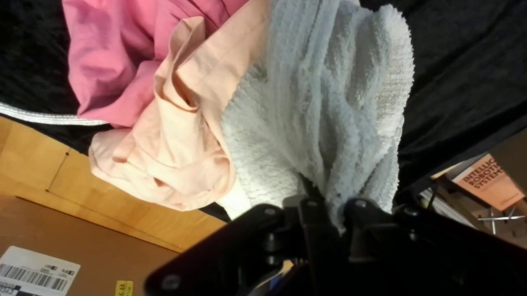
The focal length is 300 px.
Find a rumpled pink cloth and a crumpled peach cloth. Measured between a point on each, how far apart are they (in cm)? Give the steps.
Rumpled pink cloth: at (120, 62), depth: about 28.2 cm
Crumpled peach cloth: at (185, 140), depth: about 28.1 cm
Offset across the image: about 9.5 cm
Depth offset = 28.2 - 28.1 = 0.1 cm
Total distance = sqrt(offset across the image^2 + depth offset^2) = sqrt(9.5^2 + 0.1^2) = 9.5 cm
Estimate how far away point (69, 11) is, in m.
0.284
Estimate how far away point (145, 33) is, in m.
0.315
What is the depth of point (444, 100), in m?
0.380
